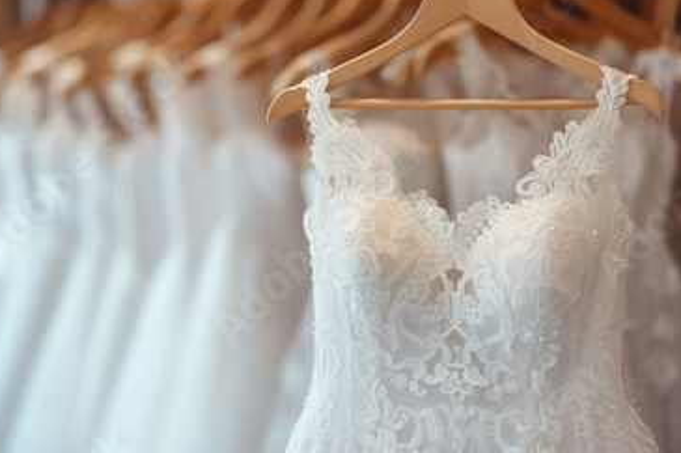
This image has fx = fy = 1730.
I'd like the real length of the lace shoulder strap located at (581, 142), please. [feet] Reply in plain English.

It comes to about 0.6 feet.

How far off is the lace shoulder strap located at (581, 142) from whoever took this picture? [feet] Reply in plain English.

The camera is 6.3 feet from the lace shoulder strap located at (581, 142).

